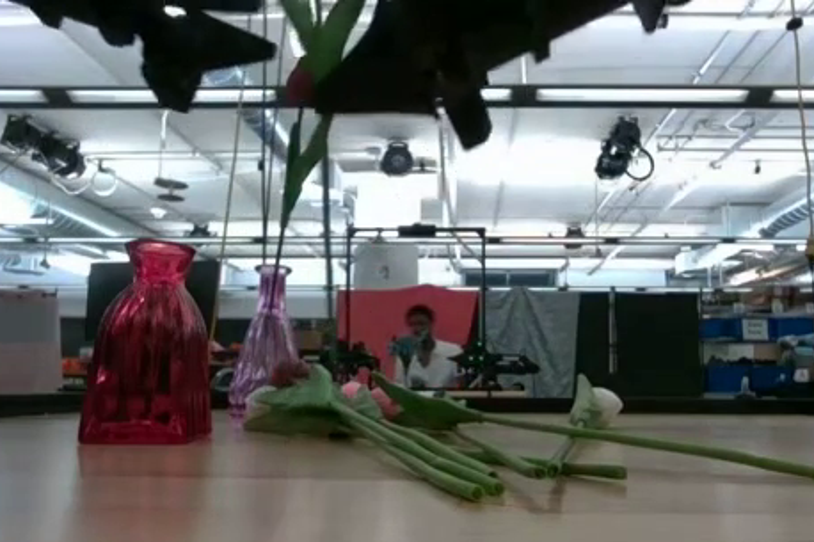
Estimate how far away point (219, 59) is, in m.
0.39
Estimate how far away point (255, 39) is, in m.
0.39
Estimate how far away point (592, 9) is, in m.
0.34
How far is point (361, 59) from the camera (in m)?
0.34
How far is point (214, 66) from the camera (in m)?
0.40
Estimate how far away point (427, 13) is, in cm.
28.3
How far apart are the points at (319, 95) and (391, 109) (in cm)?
4.5
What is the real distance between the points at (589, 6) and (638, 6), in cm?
3.7
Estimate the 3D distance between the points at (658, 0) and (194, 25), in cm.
30.3
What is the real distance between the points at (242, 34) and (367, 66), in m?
0.12
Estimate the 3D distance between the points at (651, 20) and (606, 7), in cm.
2.7
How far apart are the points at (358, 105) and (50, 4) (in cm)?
19.9
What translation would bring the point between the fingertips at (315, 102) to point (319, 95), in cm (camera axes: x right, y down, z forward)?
0.4, -0.2, -0.7
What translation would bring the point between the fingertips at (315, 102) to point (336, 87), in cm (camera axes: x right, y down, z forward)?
1.6, -0.4, -1.3
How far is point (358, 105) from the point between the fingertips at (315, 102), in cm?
2.7
